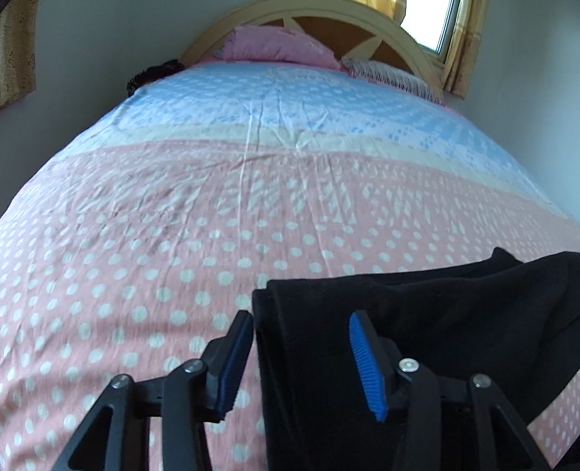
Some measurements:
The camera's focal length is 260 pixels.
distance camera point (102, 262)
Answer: 14.8 cm
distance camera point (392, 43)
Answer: 131.7 cm
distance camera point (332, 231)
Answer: 21.2 cm
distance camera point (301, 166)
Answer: 28.7 cm
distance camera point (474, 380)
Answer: 5.7 cm
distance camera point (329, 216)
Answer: 22.7 cm
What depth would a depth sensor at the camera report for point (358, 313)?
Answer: 10.8 cm
